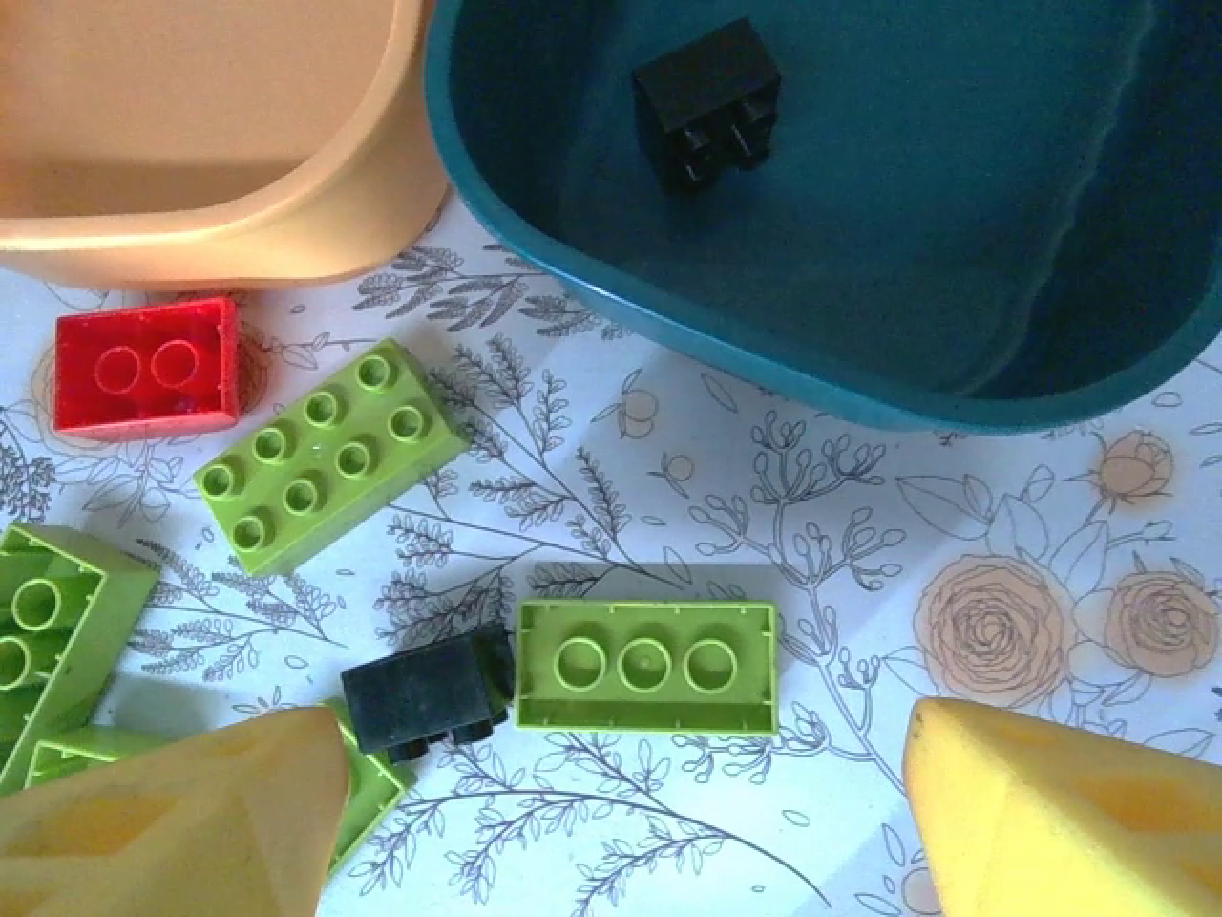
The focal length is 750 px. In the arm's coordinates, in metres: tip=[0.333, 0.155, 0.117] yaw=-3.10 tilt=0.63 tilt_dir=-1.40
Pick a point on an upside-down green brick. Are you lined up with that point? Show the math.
Upside-down green brick: at (646, 665)
Where the gripper would land if it went straight down: (658, 671)
Gap right in the picture: about -0.002 m
Gap up in the picture: about 0.002 m
Picture right, in the arm's axes = (cos(yaw), sin(yaw)) = (cos(-3.10), sin(-3.10)) = (-0.999, -0.042)
Picture up, in the arm's axes = (-sin(yaw), cos(yaw)) = (0.042, -0.999)
Move = gap right * picture right + gap up * picture up = -0.002 * (-0.999, -0.042) + 0.002 * (0.042, -0.999) = (0.002, -0.002) m
New position = tip + move = (0.333, 0.155) + (0.002, -0.002) = (0.335, 0.153) m
Distance to move = sqrt(0.002^2 + (-0.002)^2) = 0.003 m
Lined up (within 0.02 m)? 0.003 < 0.02, so yes
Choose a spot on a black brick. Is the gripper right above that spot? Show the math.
Black brick: at (424, 696)
Where the gripper would land if it went straight down: (658, 671)
Gap right in the picture: about -0.051 m
Gap up in the picture: about -0.003 m
Picture right, in the arm's axes = (cos(yaw), sin(yaw)) = (cos(-3.10), sin(-3.10)) = (-0.999, -0.042)
Picture up, in the arm's axes = (-sin(yaw), cos(yaw)) = (0.042, -0.999)
Move = gap right * picture right + gap up * picture up = -0.051 * (-0.999, -0.042) + (-0.003) * (0.042, -0.999) = (0.051, 0.005) m
New position = tip + move = (0.333, 0.155) + (0.051, 0.005) = (0.384, 0.160) m
Distance to move = sqrt(0.051^2 + 0.005^2) = 0.051 m
Lined up (within 0.02 m)? 0.051 >= 0.02, so no
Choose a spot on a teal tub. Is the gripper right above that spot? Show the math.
Teal tub: at (919, 287)
Where the gripper would land if it went straight down: (658, 671)
Gap right in the picture: about 0.073 m
Gap up in the picture: about 0.098 m
Picture right, in the arm's axes = (cos(yaw), sin(yaw)) = (cos(-3.10), sin(-3.10)) = (-0.999, -0.042)
Picture up, in the arm's axes = (-sin(yaw), cos(yaw)) = (0.042, -0.999)
Move = gap right * picture right + gap up * picture up = 0.073 * (-0.999, -0.042) + 0.098 * (0.042, -0.999) = (-0.069, -0.101) m
New position = tip + move = (0.333, 0.155) + (-0.069, -0.101) = (0.264, 0.054) m
Distance to move = sqrt((-0.069)^2 + (-0.101)^2) = 0.122 m
Lined up (within 0.02 m)? 0.122 >= 0.02, so no
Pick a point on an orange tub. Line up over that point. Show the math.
Orange tub: at (212, 115)
Where the gripper would land if it went straight down: (658, 671)
Gap right in the picture: about -0.129 m
Gap up in the picture: about 0.165 m
Picture right, in the arm's axes = (cos(yaw), sin(yaw)) = (cos(-3.10), sin(-3.10)) = (-0.999, -0.042)
Picture up, in the arm's axes = (-sin(yaw), cos(yaw)) = (0.042, -0.999)
Move = gap right * picture right + gap up * picture up = -0.129 * (-0.999, -0.042) + 0.165 * (0.042, -0.999) = (0.136, -0.159) m
New position = tip + move = (0.333, 0.155) + (0.136, -0.159) = (0.469, -0.004) m
Distance to move = sqrt(0.136^2 + (-0.159)^2) = 0.209 m
Lined up to begin with (within 0.02 m)? 0.209 >= 0.02, so no
